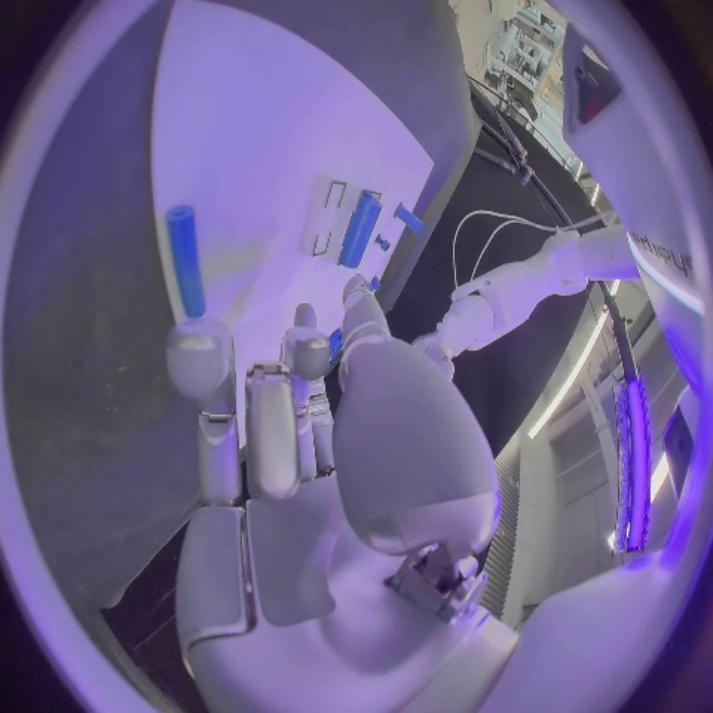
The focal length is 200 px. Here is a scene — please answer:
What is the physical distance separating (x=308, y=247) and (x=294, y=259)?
0.61 inches

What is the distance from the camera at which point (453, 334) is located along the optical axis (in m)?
0.345

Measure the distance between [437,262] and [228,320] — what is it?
2.268 feet

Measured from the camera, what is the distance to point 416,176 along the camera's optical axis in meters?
0.254

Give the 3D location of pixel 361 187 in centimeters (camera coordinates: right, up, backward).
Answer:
(1.2, 13.5, -17.4)

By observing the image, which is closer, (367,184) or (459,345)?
(367,184)

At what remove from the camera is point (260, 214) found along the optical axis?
10.9 cm

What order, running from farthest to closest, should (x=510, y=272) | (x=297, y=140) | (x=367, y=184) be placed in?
1. (x=510, y=272)
2. (x=367, y=184)
3. (x=297, y=140)

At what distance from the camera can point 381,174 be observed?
0.185 metres

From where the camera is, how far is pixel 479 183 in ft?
1.678

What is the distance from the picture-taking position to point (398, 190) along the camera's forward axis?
0.239 meters

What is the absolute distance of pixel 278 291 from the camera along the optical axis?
0.171 metres

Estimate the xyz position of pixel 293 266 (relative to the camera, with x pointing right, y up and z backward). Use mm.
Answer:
(-50, 63, -168)

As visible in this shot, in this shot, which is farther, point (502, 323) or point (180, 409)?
point (502, 323)

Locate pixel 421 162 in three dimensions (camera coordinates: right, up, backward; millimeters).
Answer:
(108, 233, -238)

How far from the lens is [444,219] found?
0.596 metres

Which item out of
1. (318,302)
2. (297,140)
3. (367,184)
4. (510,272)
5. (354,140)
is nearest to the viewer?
(297,140)

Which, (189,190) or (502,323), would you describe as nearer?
(189,190)

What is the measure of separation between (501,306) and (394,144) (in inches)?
12.23

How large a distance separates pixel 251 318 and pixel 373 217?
133mm

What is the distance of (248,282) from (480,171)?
0.798m

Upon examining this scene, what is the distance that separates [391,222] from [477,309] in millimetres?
210

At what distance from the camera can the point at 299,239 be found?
15.3cm
